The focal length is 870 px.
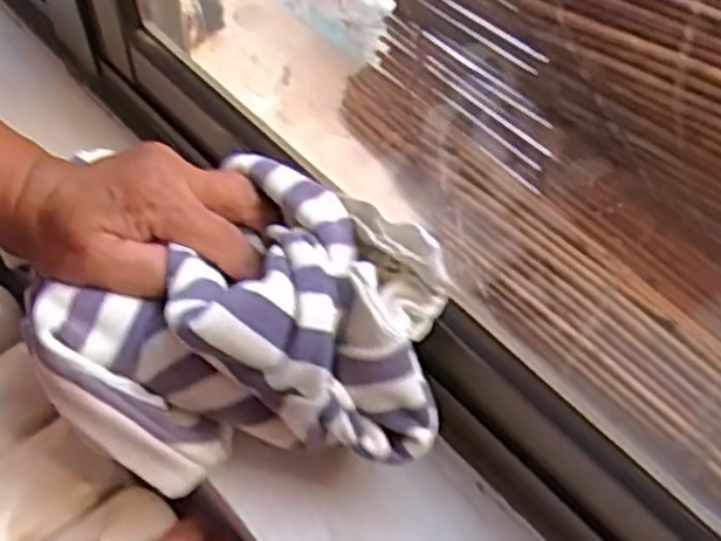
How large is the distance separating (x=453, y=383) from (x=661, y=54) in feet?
0.59

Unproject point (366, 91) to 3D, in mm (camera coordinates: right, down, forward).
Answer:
(4, -120, 580)

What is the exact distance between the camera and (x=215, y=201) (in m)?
0.41

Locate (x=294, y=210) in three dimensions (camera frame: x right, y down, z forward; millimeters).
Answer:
(-30, -27, 394)

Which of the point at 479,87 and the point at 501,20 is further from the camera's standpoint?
the point at 479,87

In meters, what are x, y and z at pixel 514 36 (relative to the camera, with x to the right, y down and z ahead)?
(0.089, -0.136, 0.504)

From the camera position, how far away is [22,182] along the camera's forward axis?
0.41 metres

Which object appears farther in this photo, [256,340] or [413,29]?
[413,29]

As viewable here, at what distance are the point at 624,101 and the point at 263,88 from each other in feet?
0.86

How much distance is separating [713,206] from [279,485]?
0.25m

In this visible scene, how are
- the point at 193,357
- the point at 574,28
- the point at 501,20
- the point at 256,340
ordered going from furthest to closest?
the point at 501,20 > the point at 574,28 > the point at 193,357 > the point at 256,340

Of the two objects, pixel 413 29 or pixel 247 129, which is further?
pixel 413 29

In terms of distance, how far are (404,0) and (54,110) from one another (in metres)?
0.25

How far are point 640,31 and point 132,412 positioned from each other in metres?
0.29

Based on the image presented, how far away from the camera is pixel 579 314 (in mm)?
447

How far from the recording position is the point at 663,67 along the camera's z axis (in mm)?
407

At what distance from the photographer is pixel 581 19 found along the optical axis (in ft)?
1.41

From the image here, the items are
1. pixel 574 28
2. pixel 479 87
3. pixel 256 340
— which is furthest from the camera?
pixel 479 87

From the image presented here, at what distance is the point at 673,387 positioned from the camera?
413 mm

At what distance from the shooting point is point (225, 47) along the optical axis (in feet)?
2.06

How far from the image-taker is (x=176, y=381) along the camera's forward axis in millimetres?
394

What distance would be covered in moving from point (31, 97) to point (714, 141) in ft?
1.47

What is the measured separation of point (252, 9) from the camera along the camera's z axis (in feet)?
2.12
